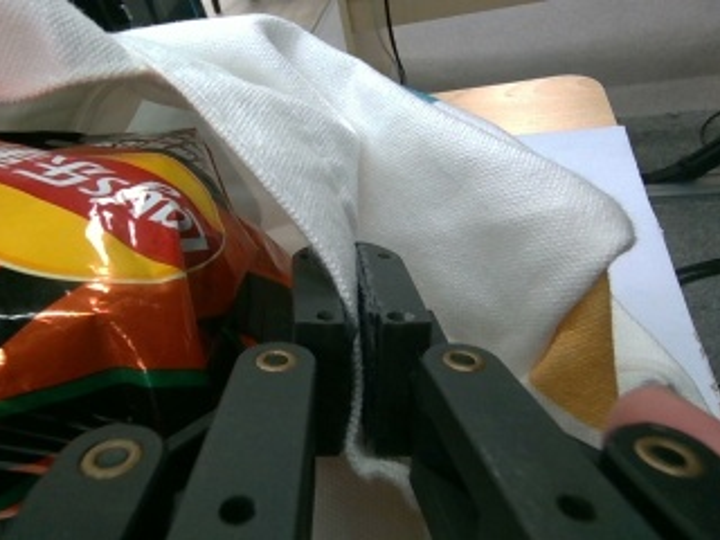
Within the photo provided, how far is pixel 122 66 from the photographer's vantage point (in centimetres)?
10.6

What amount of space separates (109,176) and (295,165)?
38 mm

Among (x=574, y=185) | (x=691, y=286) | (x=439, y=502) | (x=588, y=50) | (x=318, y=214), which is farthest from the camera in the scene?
(x=588, y=50)

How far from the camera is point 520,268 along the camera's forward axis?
13.3 cm

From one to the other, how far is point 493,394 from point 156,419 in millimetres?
57

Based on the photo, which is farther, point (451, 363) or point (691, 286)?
point (691, 286)

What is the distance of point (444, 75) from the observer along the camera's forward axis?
185.4cm

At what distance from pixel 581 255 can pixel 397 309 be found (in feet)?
0.202

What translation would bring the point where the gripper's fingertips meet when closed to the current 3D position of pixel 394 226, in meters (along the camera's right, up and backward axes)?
(0.013, 0.021, -0.049)

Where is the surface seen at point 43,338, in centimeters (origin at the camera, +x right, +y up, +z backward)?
(-5.0, -1.1, -7.3)

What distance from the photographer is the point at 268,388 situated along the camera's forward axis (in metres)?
0.066

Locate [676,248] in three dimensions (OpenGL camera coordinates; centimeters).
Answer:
(67.1, 4.6, -110.9)

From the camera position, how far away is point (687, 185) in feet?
4.006

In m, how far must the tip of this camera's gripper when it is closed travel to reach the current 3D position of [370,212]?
0.056

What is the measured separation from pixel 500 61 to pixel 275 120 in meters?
1.940

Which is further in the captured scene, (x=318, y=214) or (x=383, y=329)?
(x=318, y=214)

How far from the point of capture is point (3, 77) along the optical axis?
9.3cm

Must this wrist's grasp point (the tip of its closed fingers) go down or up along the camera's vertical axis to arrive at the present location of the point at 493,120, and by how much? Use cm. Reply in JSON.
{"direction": "up", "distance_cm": 10.8}

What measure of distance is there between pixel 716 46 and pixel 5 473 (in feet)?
6.701

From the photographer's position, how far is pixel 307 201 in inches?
4.01

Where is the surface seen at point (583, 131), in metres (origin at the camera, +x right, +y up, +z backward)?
(0.131, 0.082, -0.301)

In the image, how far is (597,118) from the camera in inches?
12.52

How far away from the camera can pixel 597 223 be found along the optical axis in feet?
0.400

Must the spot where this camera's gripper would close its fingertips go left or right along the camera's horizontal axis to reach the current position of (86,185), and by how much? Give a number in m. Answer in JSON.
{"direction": "left", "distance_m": 0.050}

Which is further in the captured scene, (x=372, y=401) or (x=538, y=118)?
(x=538, y=118)

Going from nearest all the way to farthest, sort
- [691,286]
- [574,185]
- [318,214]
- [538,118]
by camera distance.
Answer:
[318,214], [574,185], [538,118], [691,286]
